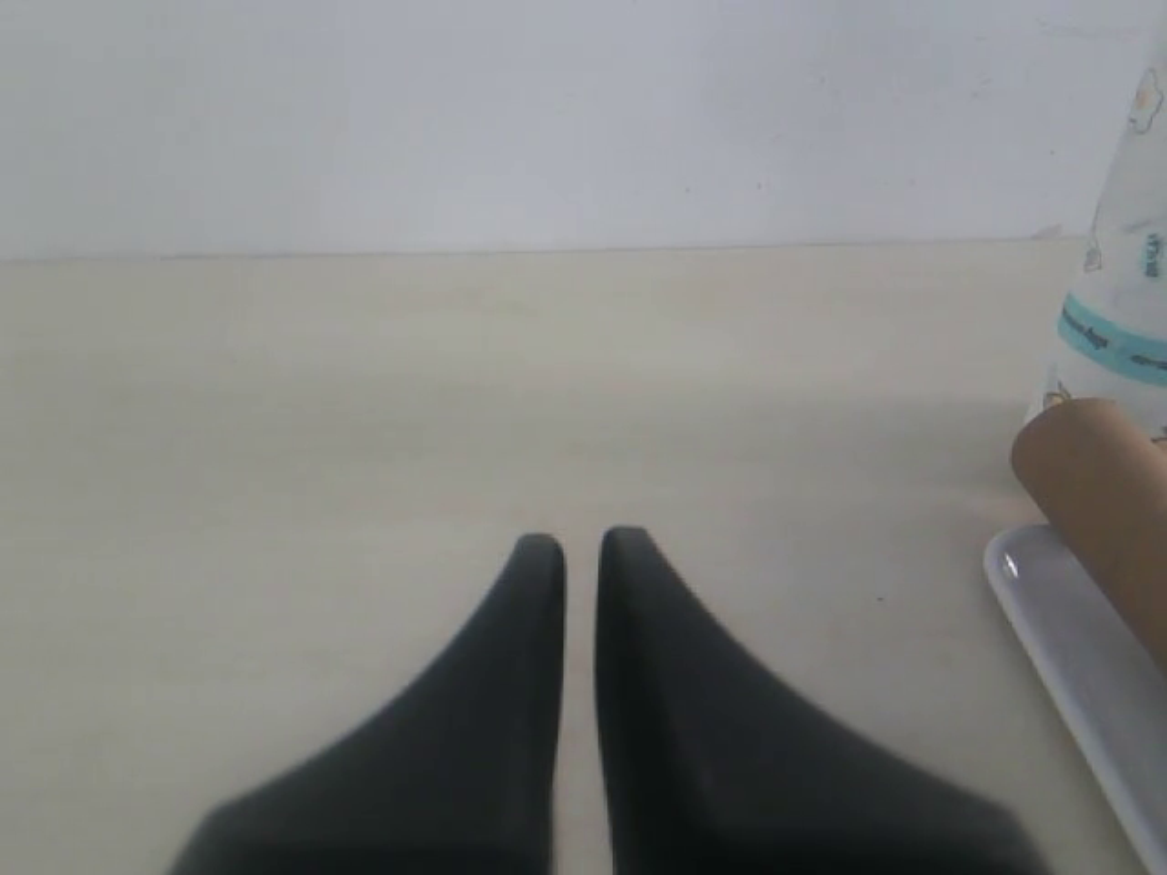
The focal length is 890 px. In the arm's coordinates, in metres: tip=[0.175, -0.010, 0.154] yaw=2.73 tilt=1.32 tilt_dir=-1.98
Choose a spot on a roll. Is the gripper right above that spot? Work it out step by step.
Roll: at (1109, 502)
Spot straight below the gripper: below the image
Gap right in the image ≈ 0.192 m
Gap up in the image ≈ 0.171 m
Image right, in the arm's axes = (cos(yaw), sin(yaw)) = (cos(2.73), sin(2.73)) = (-0.916, 0.400)
Image up, in the arm's axes = (-sin(yaw), cos(yaw)) = (-0.400, -0.916)
Move = gap right × image right + gap up × image up = 0.192 × (-0.916, 0.400) + 0.171 × (-0.400, -0.916) = (-0.244, -0.080) m
Goal = tip + move = (0.175, -0.010) + (-0.244, -0.080) = (-0.069, -0.090) m
Distance to move = √((-0.244)² + (-0.080)²) = 0.257 m
Lined up (within 0.02 m)? 0.257 ≥ 0.02, so no
